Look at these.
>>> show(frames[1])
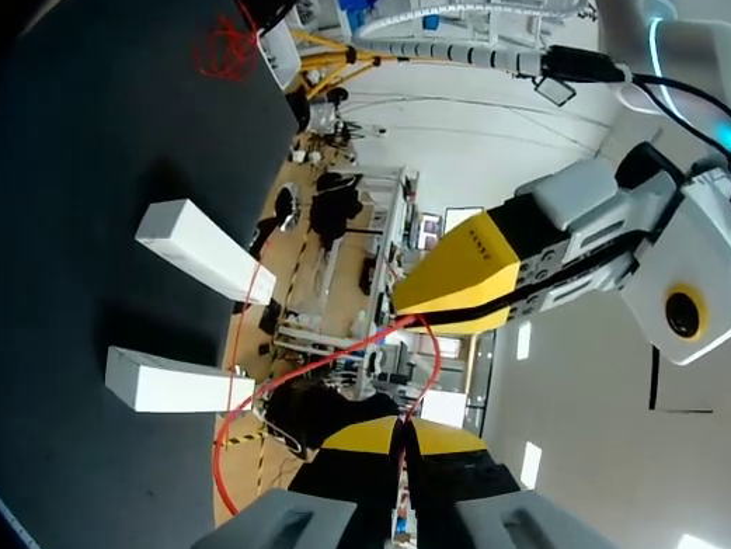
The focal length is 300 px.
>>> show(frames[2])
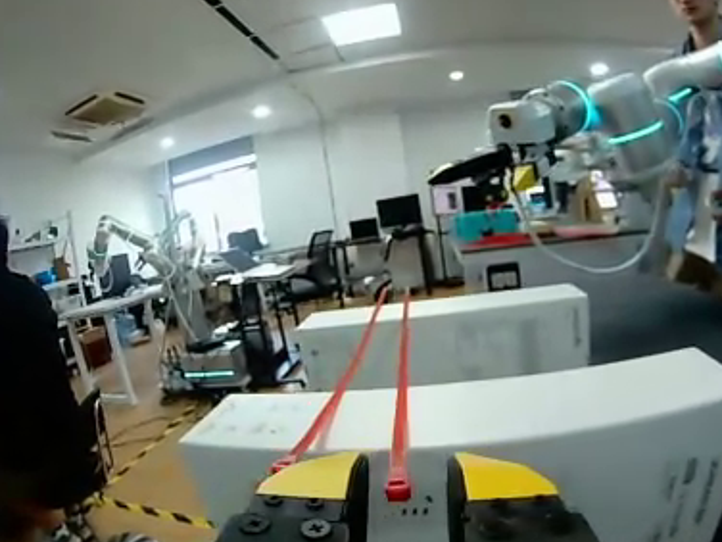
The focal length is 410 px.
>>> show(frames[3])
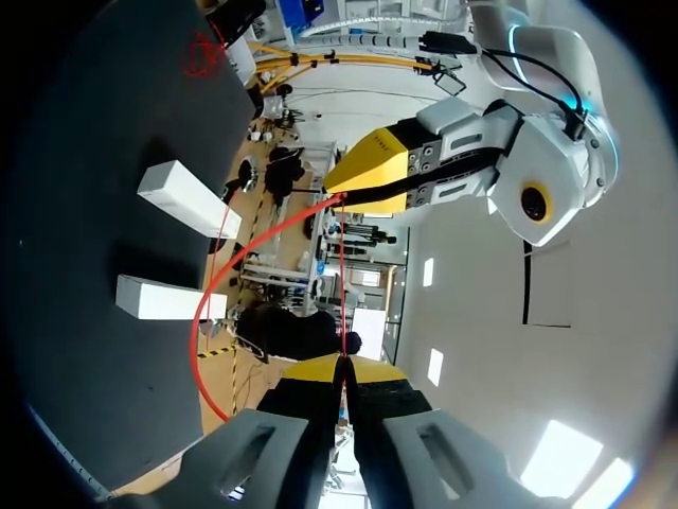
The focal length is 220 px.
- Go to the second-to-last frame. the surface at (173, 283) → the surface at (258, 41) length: 206 cm
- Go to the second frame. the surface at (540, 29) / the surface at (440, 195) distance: 231 cm
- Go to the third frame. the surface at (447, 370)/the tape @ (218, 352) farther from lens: the surface at (447, 370)
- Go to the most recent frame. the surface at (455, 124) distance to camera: 9 cm
